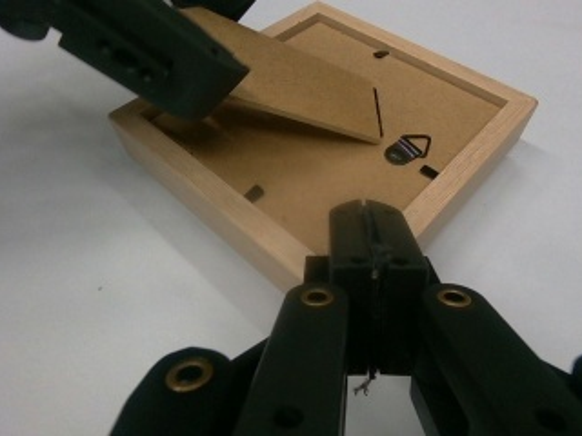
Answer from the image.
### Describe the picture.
A black robotic gripper is in front of a light wooden picture frame lying face down, with its brown backing and stand showing and another dark mechanical part at the upper left.

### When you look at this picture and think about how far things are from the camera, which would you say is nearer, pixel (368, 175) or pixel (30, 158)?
pixel (368, 175)

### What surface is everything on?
It is on a plain, whitish-grey surface.

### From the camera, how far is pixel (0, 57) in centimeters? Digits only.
23.8

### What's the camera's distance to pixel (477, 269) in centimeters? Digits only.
14.1

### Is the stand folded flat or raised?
The stand is raised at an angle from the backing.

